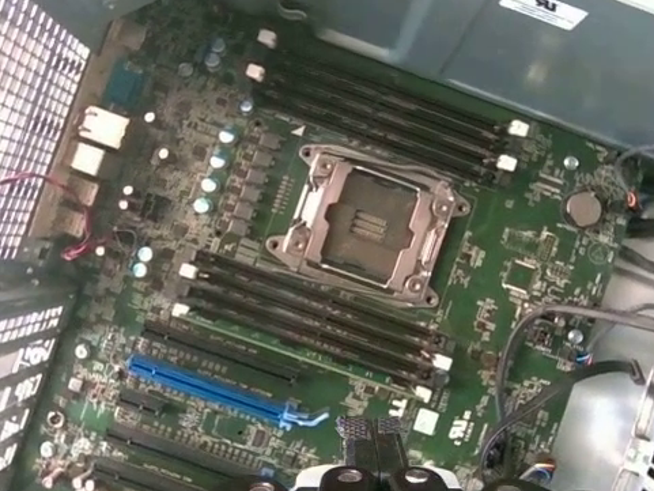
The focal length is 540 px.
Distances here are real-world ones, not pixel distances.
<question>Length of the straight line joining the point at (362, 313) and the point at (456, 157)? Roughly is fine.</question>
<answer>They're about 10 centimeters apart.</answer>
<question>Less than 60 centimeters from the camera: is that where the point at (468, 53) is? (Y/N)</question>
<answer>Y</answer>
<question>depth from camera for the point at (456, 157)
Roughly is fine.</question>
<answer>Approximately 31 centimeters.</answer>
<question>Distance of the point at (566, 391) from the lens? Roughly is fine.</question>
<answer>That's 30 centimeters.</answer>
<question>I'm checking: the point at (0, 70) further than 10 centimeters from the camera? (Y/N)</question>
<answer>Y</answer>
